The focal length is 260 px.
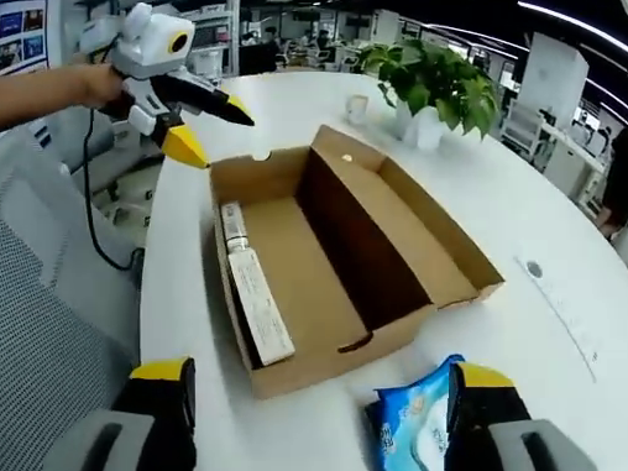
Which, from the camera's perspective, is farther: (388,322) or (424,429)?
(388,322)

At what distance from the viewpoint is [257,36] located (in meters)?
4.692

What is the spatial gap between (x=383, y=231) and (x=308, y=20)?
688.8 centimetres

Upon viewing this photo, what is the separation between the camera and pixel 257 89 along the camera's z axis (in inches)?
40.53

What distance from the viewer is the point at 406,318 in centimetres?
17.9

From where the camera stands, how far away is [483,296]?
276 millimetres

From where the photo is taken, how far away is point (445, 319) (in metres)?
0.278

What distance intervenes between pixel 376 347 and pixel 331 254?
161 mm

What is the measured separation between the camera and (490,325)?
10.63 inches

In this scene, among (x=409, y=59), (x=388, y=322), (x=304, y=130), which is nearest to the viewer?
(x=388, y=322)

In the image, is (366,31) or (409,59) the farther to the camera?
(366,31)

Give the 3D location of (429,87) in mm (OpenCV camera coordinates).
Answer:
(260, -341, 485)

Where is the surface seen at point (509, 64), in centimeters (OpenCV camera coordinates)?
(420.1, -376.7, 354.0)

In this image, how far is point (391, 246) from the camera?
239mm

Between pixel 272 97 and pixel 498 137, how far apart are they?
2.999 meters

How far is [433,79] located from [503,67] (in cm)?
607.0

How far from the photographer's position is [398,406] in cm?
17.1

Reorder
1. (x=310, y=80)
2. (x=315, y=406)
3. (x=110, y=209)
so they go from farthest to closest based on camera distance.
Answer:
(x=110, y=209)
(x=310, y=80)
(x=315, y=406)

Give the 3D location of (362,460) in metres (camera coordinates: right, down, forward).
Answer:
(0.042, 0.201, 0.166)

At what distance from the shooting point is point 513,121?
7.241 ft

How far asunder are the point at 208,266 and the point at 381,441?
280 millimetres

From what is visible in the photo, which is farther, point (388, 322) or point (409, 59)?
point (409, 59)

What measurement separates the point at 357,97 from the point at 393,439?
0.790 metres
